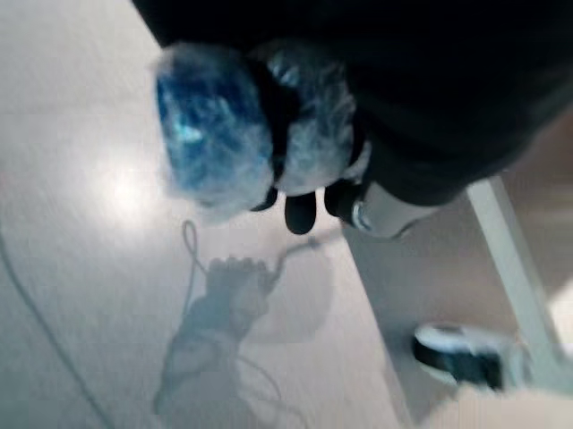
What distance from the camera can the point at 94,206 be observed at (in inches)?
14.41

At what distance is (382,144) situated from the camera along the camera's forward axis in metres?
0.08

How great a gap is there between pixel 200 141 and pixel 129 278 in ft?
1.16

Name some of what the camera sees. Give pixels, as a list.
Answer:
- bed caster (466, 355)

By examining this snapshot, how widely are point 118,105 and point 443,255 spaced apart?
63.0 centimetres

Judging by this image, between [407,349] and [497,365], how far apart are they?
0.15m

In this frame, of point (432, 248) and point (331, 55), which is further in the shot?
point (432, 248)

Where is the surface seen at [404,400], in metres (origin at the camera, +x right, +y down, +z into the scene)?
(0.194, 0.299, 0.486)

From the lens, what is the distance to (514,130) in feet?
0.20

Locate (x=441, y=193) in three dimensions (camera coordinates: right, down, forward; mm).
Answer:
(45, -10, 85)

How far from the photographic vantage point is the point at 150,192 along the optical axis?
15.59 inches

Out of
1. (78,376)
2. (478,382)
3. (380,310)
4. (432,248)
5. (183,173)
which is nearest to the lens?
(183,173)

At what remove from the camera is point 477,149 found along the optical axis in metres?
0.07

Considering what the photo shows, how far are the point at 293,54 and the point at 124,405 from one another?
16.12 inches

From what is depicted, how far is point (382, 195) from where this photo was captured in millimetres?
99

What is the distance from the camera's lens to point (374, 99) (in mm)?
67

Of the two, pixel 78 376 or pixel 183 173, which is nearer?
pixel 183 173

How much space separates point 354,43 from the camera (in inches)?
2.43
